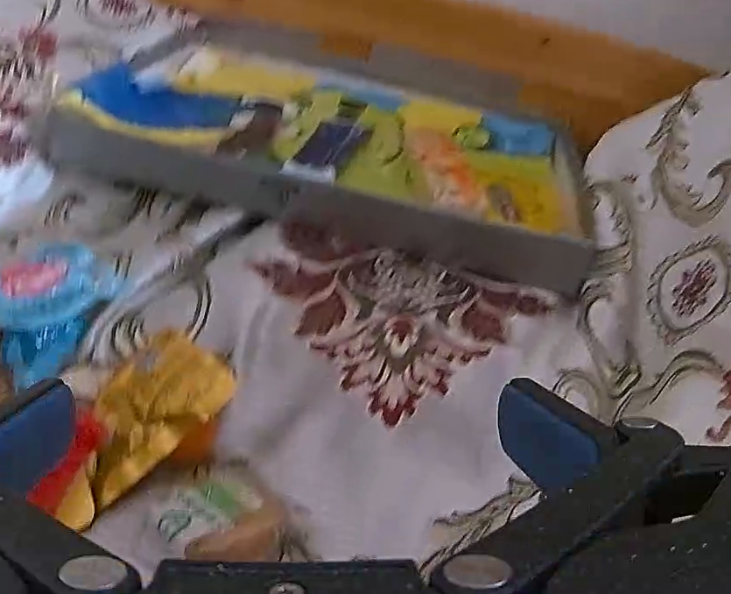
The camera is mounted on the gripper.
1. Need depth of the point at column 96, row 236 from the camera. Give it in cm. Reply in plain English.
37.3 centimeters from the camera.
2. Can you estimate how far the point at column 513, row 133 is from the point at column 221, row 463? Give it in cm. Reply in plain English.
Straight line: 39.1 centimeters.
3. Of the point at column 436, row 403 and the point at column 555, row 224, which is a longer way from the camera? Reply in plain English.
The point at column 555, row 224 lies farther out.
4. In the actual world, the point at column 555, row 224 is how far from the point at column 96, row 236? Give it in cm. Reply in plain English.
The distance is about 30.2 centimeters.
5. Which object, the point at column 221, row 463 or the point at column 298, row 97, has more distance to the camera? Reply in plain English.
The point at column 298, row 97 is the farther one.
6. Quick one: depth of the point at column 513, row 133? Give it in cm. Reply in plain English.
Roughly 54.8 centimeters.
